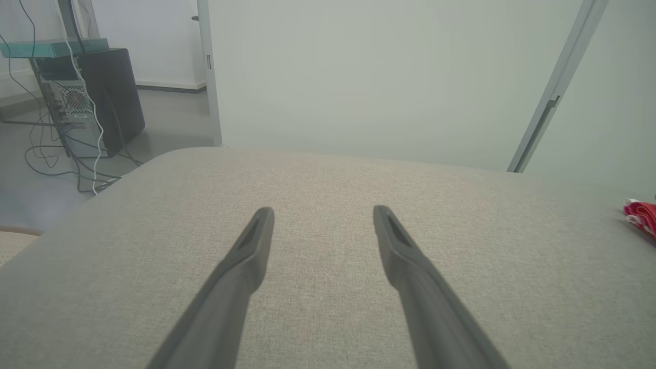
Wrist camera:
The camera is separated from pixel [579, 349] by 20 cm.
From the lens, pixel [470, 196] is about 38 cm away.
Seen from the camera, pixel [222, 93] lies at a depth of 68 cm.
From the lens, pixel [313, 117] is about 72 cm away.
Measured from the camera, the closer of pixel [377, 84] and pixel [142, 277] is pixel [142, 277].
